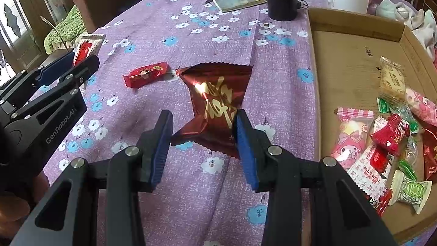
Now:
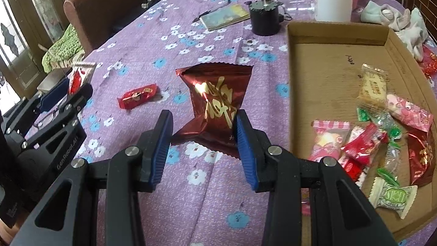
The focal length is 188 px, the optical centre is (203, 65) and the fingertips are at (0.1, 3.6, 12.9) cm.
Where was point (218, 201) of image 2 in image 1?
[237, 193]
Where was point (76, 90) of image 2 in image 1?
[81, 61]
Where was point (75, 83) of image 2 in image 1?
[80, 56]
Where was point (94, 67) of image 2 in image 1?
[103, 39]
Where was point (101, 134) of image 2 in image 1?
[103, 115]
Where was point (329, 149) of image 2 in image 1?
[355, 137]
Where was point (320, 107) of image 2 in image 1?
[343, 95]
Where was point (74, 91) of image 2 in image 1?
[79, 63]
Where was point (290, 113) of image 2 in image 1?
[314, 99]
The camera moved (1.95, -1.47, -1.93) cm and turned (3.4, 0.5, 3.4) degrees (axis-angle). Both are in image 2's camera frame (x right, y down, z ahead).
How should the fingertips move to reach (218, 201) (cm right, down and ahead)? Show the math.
Same point in image 1: (237, 193)
Lens distortion: too large to triangulate
Estimated depth: about 14.0 cm
Right of the camera: about 1.4 cm
Down from the camera: about 12.5 cm
From the fingertips = (right, down, depth) - fingertips = (1.4, 12.5, 14.0) - (0.1, 3.6, 12.9) = (1.3, 8.9, 1.1) cm
Between the fingers? no
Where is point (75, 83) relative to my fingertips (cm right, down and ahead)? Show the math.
Same point in image 1: (80, 56)
Lens distortion: too large to triangulate
Estimated depth: about 18.5 cm
Right of the camera: about -15.2 cm
Down from the camera: about 2.2 cm
From the fingertips = (right, down, depth) - fingertips = (-15.2, 2.2, 18.5) - (0.1, 3.6, 12.9) = (-15.3, -1.4, 5.6) cm
Between the fingers? no
